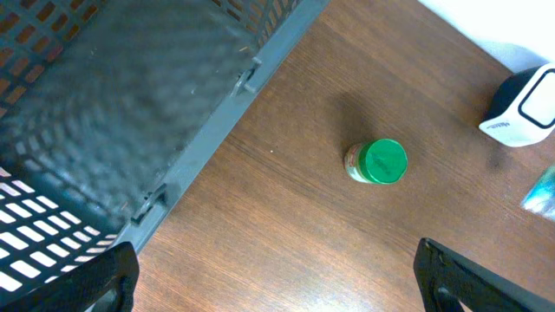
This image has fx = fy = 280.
side offset the jar = 142 millimetres to the right.
depth of the jar = 406 millimetres.
